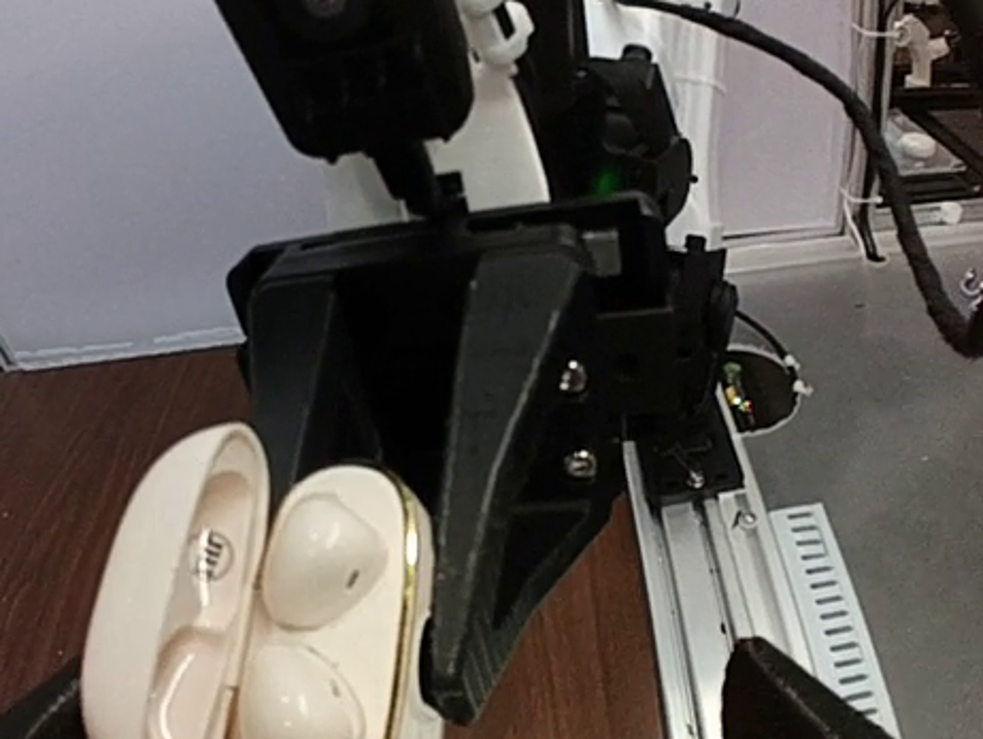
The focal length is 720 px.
Left or right: in which direction does the white earbud at x=326, y=554 need to move to be horizontally centred, with the camera kept still? Right
Based on the image, should the gripper go right or left to line up with the charging case at x=330, y=725? Left
Down or up: in the picture, where is the white earbud at x=326, y=554 compared with the charging case at x=330, y=725? Up
